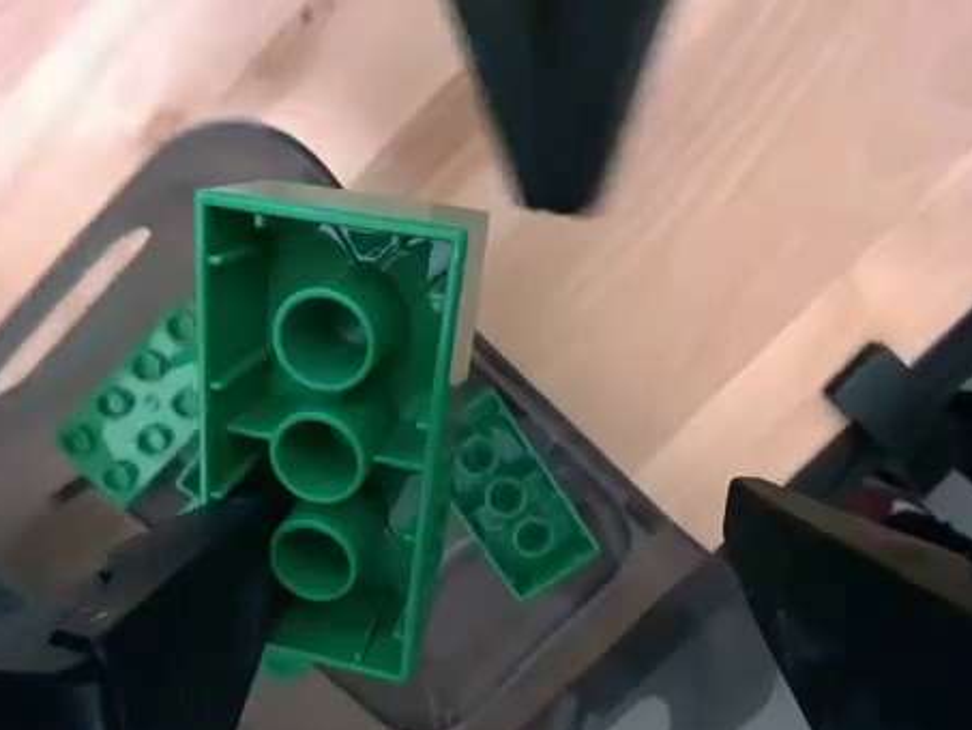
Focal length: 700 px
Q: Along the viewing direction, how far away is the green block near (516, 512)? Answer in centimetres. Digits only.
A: 22.3
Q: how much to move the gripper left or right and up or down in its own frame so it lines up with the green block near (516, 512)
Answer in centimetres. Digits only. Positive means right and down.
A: 1.4, 5.7
